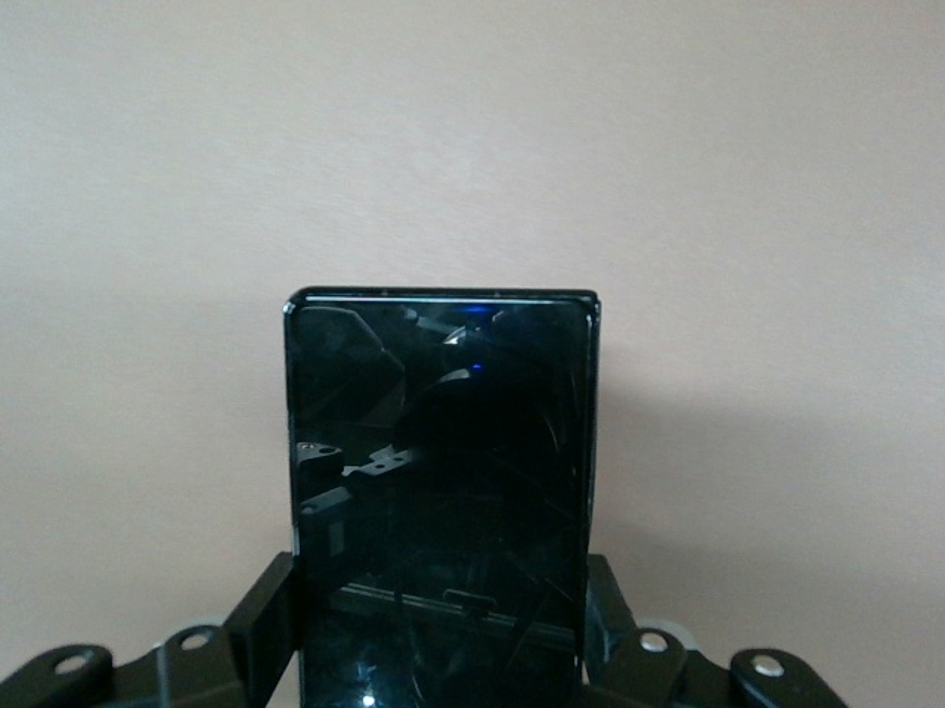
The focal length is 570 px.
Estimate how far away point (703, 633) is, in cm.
22.9
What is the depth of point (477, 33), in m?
0.210
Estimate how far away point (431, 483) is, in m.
0.134
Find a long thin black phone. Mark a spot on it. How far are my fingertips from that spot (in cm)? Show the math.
Where the fingertips would meet: pixel (441, 576), depth: about 16.4 cm
Long thin black phone: pixel (440, 404), depth: about 13.1 cm
Ahead = object depth - fingertip depth = 13.1 - 16.4 = -3.3 cm
Right of the fingertips: about 0.2 cm
Down from the fingertips: about -5.2 cm
Distance = sqrt(ahead^2 + right^2 + down^2) = sqrt((-3.3)^2 + 0.2^2 + (-5.2)^2) = 6.2 cm
